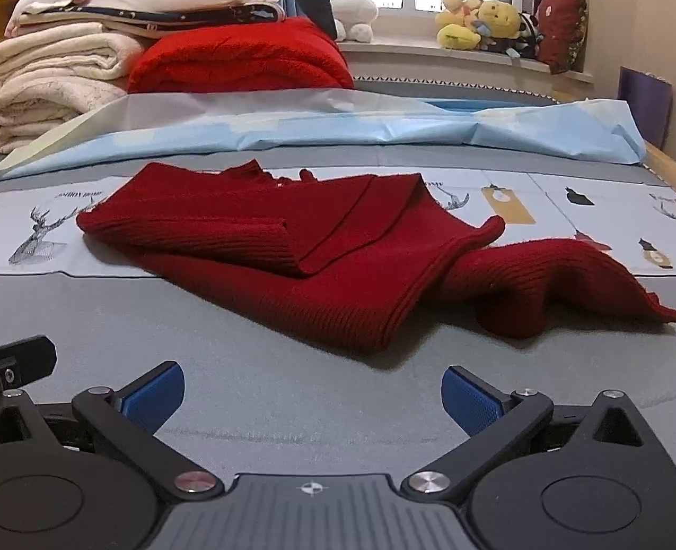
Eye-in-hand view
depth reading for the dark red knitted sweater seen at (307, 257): 42 centimeters
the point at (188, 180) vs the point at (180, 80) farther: the point at (180, 80)
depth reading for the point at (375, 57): 129 centimeters
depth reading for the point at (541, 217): 56 centimeters
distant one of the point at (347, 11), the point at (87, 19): the point at (347, 11)
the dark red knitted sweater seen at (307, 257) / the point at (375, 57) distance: 117 centimeters
